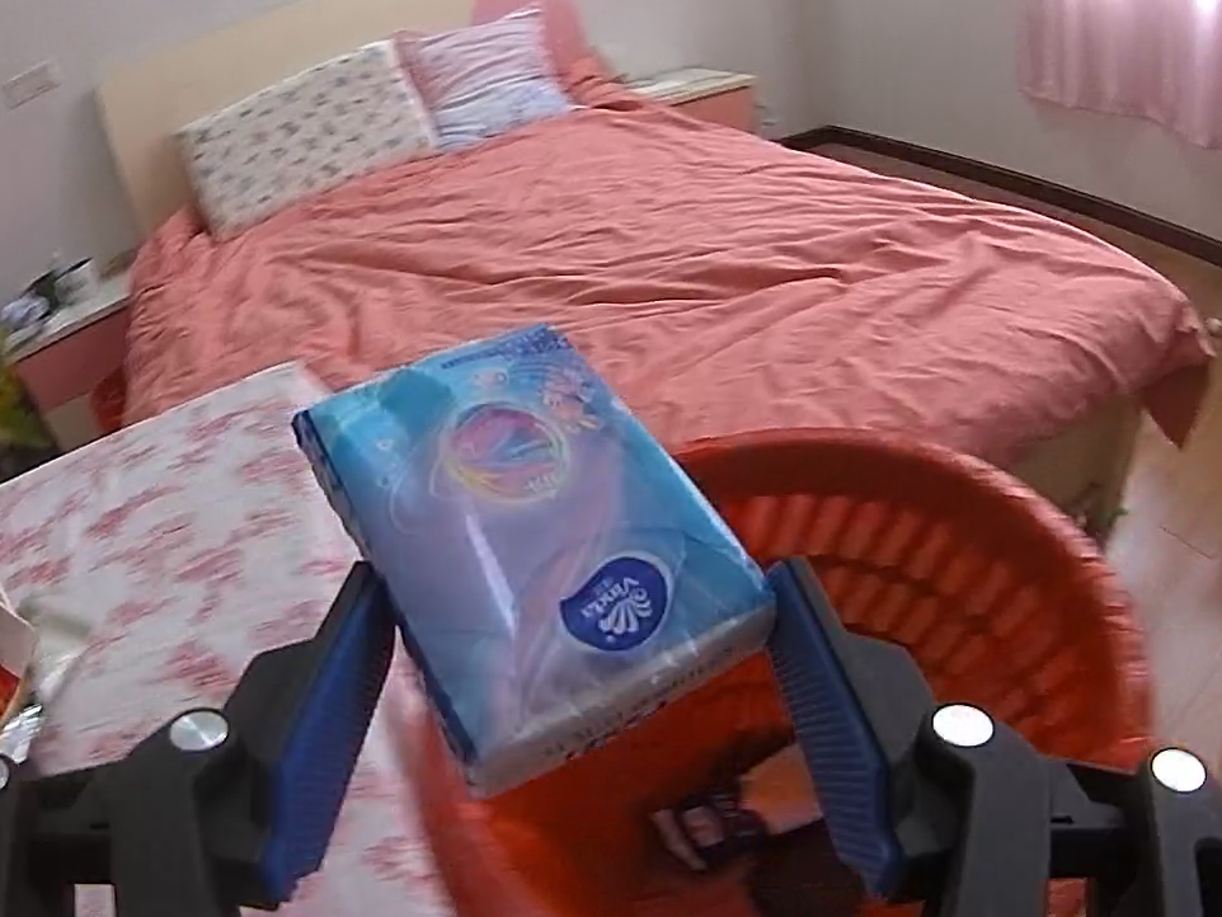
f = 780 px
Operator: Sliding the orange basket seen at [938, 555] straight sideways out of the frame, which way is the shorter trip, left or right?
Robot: Right
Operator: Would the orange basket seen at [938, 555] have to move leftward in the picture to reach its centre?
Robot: Yes
